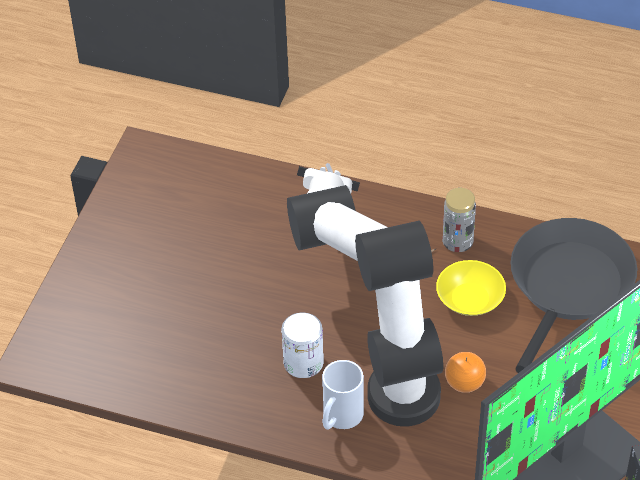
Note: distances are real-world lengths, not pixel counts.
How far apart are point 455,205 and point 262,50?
1.520 m

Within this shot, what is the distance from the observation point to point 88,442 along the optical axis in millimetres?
4205

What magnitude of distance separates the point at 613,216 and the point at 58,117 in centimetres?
154.1

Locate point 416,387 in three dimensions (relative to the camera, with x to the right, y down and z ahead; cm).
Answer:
(17.2, 26.3, 315.7)

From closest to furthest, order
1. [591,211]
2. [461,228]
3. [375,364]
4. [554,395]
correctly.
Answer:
[554,395] < [375,364] < [461,228] < [591,211]

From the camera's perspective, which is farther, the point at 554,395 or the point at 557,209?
the point at 557,209

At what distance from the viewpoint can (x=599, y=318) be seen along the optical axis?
2.828m

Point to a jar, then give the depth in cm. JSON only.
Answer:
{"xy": [459, 220], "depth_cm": 337.7}

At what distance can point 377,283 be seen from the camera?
9.843 feet

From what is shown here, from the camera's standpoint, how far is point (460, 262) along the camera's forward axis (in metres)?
3.394

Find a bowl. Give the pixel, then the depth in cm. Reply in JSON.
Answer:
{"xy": [471, 287], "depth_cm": 339.4}

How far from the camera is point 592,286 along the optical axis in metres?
3.389

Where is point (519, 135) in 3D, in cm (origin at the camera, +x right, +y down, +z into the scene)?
(54.3, -28.4, 482.0)

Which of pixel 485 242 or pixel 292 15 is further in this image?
pixel 292 15

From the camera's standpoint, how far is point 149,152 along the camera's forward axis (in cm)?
364.6

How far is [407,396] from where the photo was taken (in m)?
3.169

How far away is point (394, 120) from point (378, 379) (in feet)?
5.992

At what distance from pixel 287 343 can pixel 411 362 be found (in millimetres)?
249

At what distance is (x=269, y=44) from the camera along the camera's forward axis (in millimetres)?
4729
